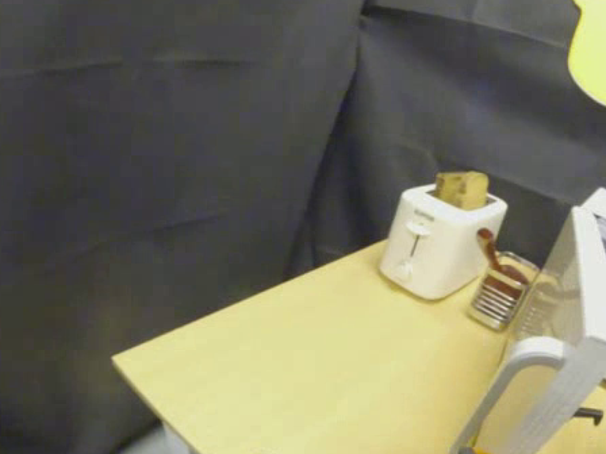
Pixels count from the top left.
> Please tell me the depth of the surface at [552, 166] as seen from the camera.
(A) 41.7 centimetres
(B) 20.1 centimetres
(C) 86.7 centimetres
C
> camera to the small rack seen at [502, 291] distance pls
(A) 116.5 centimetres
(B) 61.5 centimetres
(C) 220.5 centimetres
B
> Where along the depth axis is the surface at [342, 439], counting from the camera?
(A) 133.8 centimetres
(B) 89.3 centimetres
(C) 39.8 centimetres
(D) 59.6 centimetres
C
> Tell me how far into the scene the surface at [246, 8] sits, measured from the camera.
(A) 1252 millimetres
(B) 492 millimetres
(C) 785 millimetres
C
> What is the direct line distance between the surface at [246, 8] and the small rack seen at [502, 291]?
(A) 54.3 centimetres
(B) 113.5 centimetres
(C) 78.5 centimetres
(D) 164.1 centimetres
C
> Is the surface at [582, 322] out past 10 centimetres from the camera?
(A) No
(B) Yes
B
